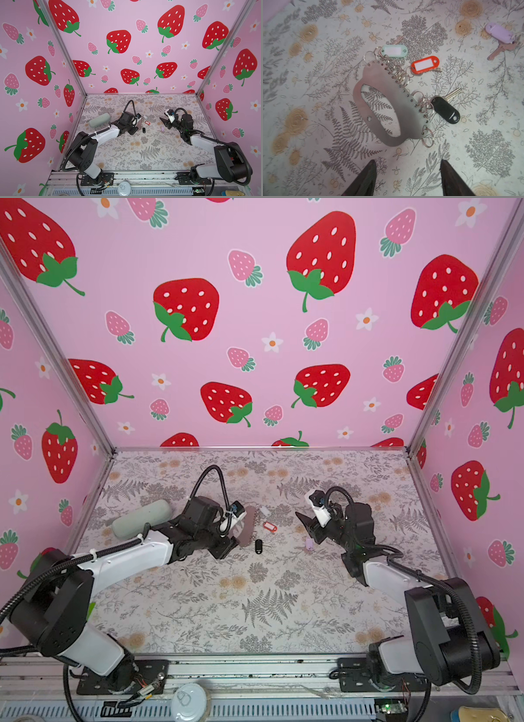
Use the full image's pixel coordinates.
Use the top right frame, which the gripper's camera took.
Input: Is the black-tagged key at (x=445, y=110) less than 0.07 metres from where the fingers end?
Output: no
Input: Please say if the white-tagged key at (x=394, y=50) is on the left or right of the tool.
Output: For alignment with the white-tagged key at (x=394, y=50), the direction of travel is left.
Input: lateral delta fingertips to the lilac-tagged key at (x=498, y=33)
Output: I need to move sideways to line up with the lilac-tagged key at (x=498, y=33), and the move is 15.4 centimetres right.
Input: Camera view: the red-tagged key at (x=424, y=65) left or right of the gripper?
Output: Aligning the TCP with the red-tagged key at (x=424, y=65) requires a shift to the right.
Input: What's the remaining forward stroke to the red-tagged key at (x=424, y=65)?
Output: Projected onto the approach axis, the distance from the fingertips to the red-tagged key at (x=424, y=65) comes to 13.2 centimetres.
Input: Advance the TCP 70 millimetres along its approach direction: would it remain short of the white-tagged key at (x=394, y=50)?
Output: yes
